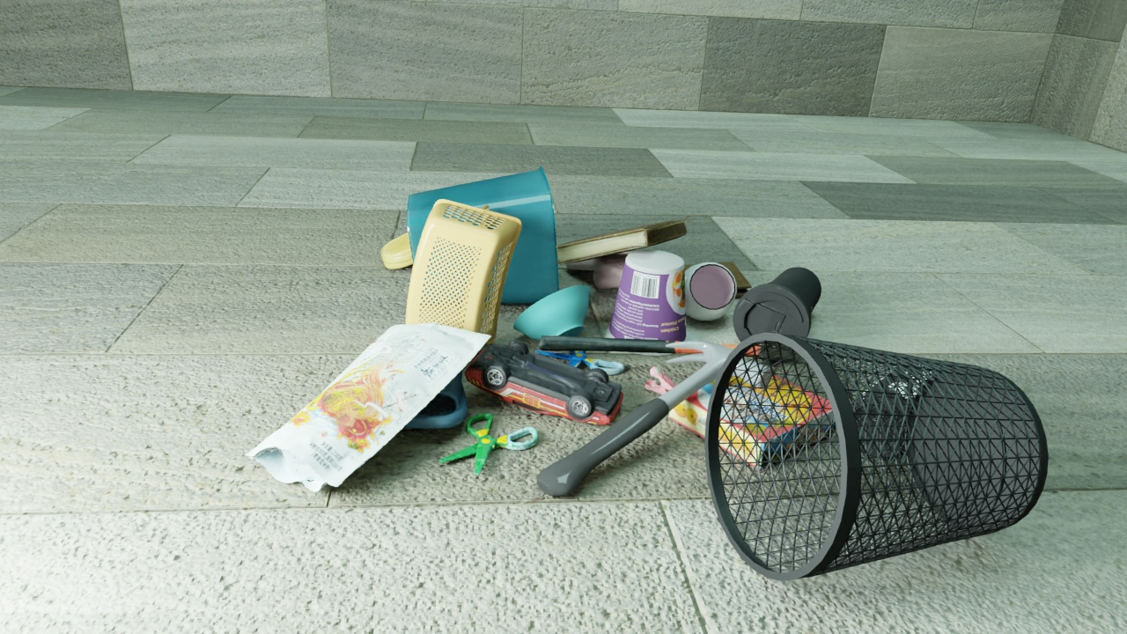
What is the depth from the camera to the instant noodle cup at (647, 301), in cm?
116.2
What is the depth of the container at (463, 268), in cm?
110.6
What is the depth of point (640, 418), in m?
0.894
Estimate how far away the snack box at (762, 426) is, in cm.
96.5
